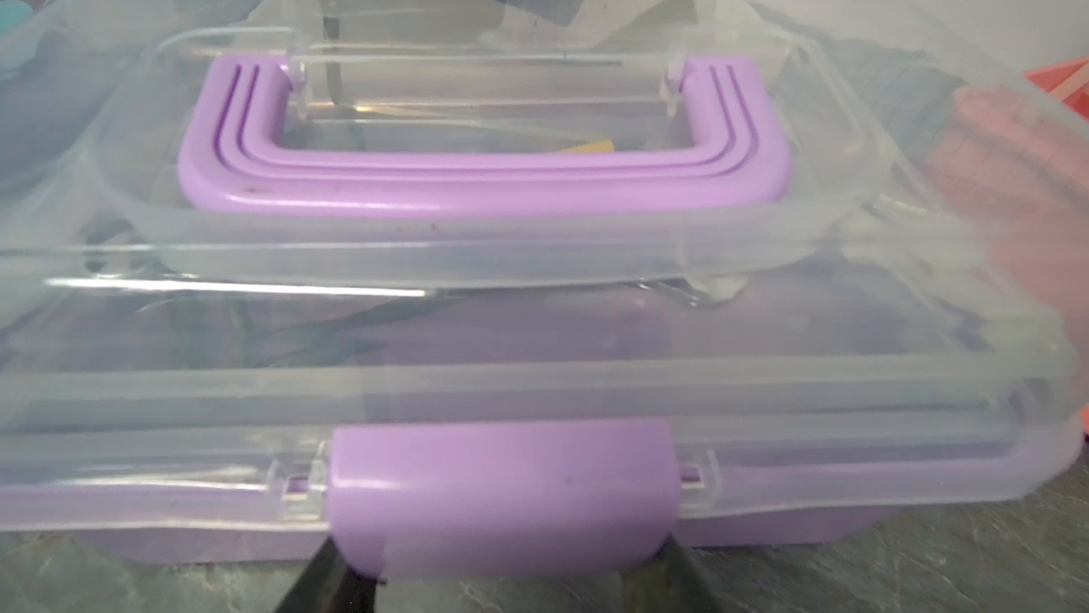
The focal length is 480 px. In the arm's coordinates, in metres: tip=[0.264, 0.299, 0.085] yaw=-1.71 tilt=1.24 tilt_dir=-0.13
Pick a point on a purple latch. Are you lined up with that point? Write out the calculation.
Purple latch: pixel (500, 489)
Going straight down, the gripper lands at: (492, 538)
Offset right in the picture ≈ 0.002 m
Offset up in the picture ≈ -0.006 m, ignoring height (the point only appears above the landing spot because of the viewpoint)
Picture right, in the arm's axes = (cos(yaw), sin(yaw)) = (cos(-1.71), sin(-1.71)) = (-0.139, -0.990)
Picture up, in the arm's axes = (-sin(yaw), cos(yaw)) = (0.990, -0.139)
Move = offset right · picture right + offset up · picture up = 0.002 · (-0.139, -0.990) + (-0.006) · (0.990, -0.139) = (-0.006, -0.001) m
New position = tip + move = (0.264, 0.299) + (-0.006, -0.001) = (0.258, 0.298) m
Length of the move = √((-0.006)² + (-0.001)²) = 0.006 m
Lined up (within 0.02 m)? 0.006 < 0.02, so yes
